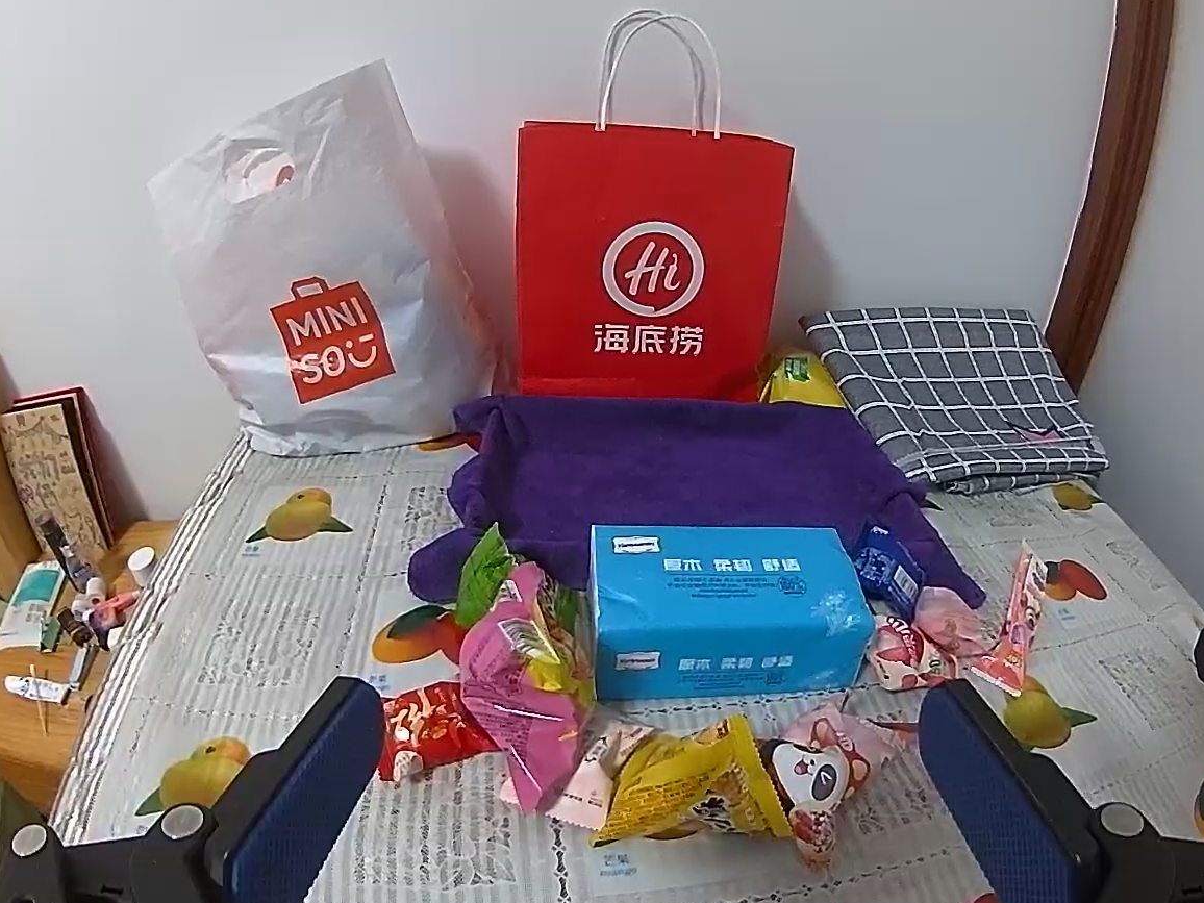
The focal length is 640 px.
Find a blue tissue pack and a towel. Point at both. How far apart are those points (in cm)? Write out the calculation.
Blue tissue pack: pixel (702, 611), depth: about 32.8 cm
Towel: pixel (557, 466), depth: about 52.8 cm
Gap across the image: about 13.5 cm
Depth gap = 52.8 - 32.8 = 20.0 cm
Total distance = sqrt(gap across the image^2 + depth gap^2) = sqrt(13.5^2 + 20.0^2) = 24.1 cm
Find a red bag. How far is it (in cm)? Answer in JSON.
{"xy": [650, 235], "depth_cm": 49.1}
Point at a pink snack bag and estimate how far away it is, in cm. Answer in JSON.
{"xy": [522, 668], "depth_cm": 27.7}
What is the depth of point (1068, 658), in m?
0.388
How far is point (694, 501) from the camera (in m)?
0.504
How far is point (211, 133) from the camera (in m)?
0.435
